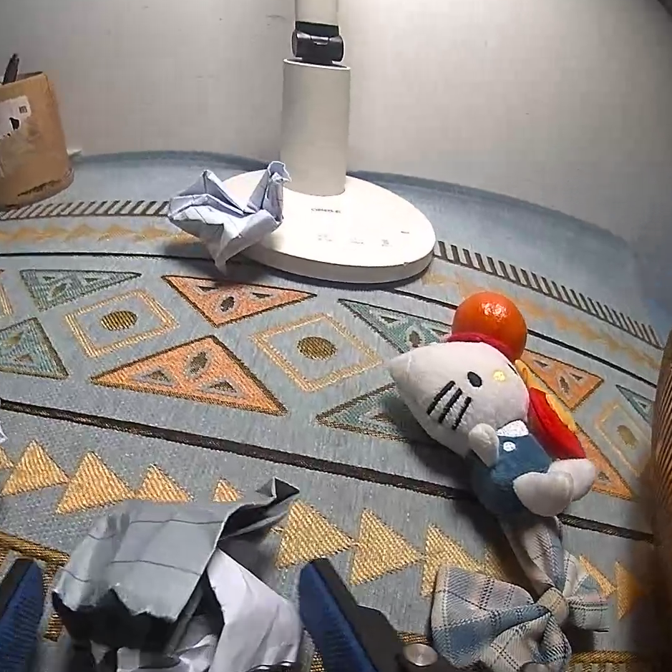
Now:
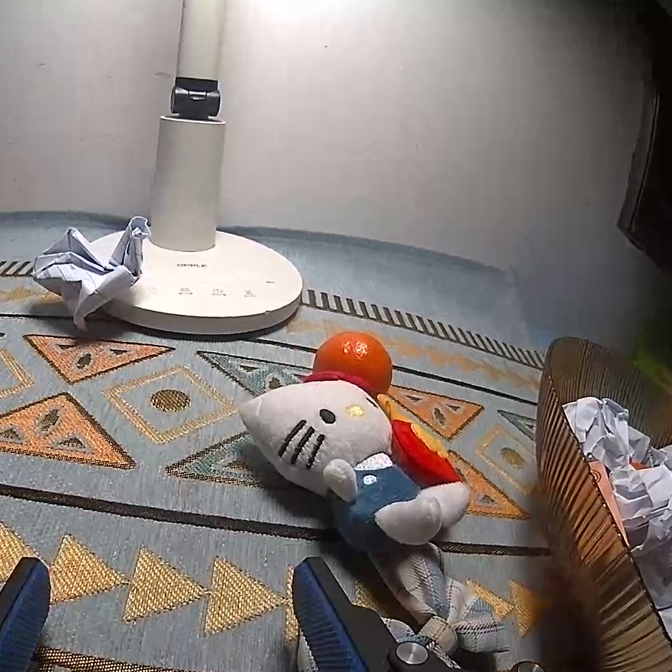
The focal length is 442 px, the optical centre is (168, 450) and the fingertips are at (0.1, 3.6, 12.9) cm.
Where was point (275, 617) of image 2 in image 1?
[413, 572]
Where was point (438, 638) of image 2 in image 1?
[554, 609]
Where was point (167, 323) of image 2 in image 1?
[307, 268]
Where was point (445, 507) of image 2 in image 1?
[576, 483]
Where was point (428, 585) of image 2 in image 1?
[549, 556]
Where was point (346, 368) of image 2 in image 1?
[487, 330]
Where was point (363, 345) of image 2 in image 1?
[502, 308]
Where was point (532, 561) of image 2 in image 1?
[636, 545]
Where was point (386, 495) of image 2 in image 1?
[523, 463]
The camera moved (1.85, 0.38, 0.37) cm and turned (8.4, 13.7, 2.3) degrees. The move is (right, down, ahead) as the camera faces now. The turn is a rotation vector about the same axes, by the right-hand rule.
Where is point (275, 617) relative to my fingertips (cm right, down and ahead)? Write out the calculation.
Match in image 1: (413, 572)
Lens distortion: too large to triangulate
Depth by eye ≈ 13.6 cm
Right of the camera ≈ 3.5 cm
Down from the camera ≈ 5.5 cm
From the fingertips = (right, down, depth) − fingertips = (3.5, 5.5, 13.6) − (0.1, 3.6, 12.9) = (3.4, 1.9, 0.7) cm
Is that point where the fingertips would close? no
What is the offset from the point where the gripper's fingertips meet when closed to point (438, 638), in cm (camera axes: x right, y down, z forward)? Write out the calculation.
Match in image 1: (554, 609)
Lens distortion: too large to triangulate
Depth by eye ≈ 11.2 cm
Right of the camera ≈ 8.6 cm
Down from the camera ≈ 6.0 cm
From the fingertips = (right, down, depth) − fingertips = (8.6, 6.0, 11.2) − (0.1, 3.6, 12.9) = (8.5, 2.4, -1.7) cm
Is that point where the fingertips would close? no
